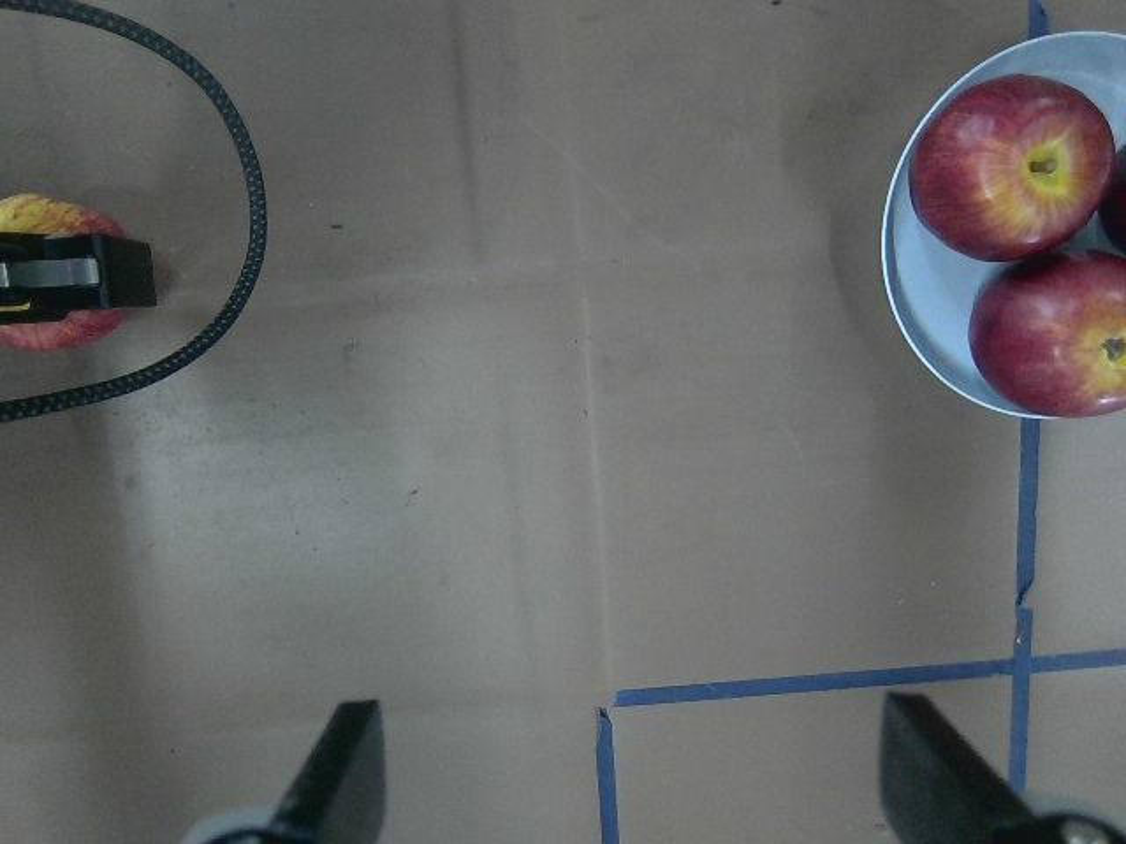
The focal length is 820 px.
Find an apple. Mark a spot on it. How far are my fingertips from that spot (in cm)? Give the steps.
Where the fingertips would meet: at (627, 718), depth ≈ 16.0 cm
Apple: at (1014, 162), depth ≈ 33.5 cm
Forward = object depth - fingertip depth = 33.5 - 16.0 = 17.5 cm
Right of the fingertips ≈ 17.3 cm
Down from the fingertips ≈ -16.6 cm
Total distance = √(forward² + right² + down²) = √(17.5² + 17.3² + (-16.6)²) = 29.7 cm
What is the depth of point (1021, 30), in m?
0.392
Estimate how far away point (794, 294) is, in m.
0.415
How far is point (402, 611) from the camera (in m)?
0.444
